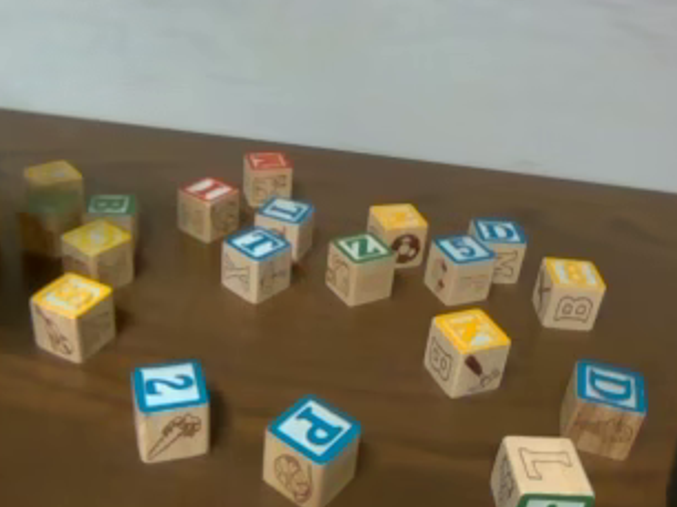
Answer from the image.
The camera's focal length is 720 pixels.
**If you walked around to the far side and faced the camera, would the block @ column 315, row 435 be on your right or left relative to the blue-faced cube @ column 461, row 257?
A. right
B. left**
A

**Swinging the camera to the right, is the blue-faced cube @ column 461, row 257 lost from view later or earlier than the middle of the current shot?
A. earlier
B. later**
B

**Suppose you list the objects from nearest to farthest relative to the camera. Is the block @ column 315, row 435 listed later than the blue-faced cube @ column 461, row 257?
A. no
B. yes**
A

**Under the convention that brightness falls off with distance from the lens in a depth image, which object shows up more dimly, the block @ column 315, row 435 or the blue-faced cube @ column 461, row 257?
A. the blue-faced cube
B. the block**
A

